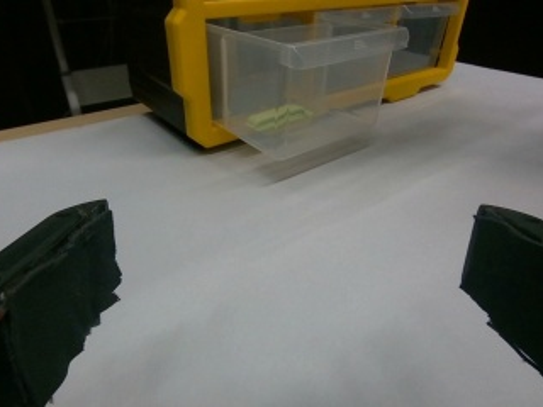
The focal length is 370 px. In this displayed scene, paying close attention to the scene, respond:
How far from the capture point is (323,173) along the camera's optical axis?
11.84 inches

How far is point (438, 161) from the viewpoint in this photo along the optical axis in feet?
1.059

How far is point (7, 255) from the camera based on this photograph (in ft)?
0.205

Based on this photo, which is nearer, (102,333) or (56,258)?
(56,258)

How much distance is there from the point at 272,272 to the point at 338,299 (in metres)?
0.039

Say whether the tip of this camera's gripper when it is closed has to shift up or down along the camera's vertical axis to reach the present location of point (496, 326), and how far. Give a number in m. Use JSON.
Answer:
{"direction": "down", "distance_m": 0.020}

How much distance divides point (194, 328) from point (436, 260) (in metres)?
0.142

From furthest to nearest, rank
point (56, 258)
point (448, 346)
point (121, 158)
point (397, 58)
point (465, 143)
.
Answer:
point (397, 58) → point (465, 143) → point (121, 158) → point (448, 346) → point (56, 258)

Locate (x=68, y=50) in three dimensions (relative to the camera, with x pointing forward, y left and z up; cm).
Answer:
(139.0, 79.0, 59.8)

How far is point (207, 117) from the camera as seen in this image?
0.304m

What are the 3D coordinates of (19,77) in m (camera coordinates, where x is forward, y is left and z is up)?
(1.322, 0.941, 0.472)

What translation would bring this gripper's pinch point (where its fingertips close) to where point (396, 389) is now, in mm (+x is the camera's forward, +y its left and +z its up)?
(37, -46, -68)

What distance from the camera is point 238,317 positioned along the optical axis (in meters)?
0.177

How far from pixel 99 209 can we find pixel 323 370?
0.387ft

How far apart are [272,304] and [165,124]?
264 millimetres

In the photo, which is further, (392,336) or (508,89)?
(508,89)

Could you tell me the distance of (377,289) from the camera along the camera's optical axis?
0.196 metres

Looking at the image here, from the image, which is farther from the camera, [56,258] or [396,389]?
[396,389]

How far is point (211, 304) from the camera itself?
0.184 meters

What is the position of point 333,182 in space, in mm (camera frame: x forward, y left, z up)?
(289, -48, 16)

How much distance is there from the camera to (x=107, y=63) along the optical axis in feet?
4.907

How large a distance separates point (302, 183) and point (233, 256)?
9.8cm

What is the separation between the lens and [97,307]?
8.1 centimetres

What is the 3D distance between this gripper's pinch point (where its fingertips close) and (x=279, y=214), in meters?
0.137

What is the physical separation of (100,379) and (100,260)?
95 millimetres

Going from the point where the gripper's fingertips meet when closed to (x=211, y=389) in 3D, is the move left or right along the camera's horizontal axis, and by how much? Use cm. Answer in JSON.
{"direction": "left", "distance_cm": 2.9}

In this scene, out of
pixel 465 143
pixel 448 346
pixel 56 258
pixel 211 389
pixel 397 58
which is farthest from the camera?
pixel 397 58
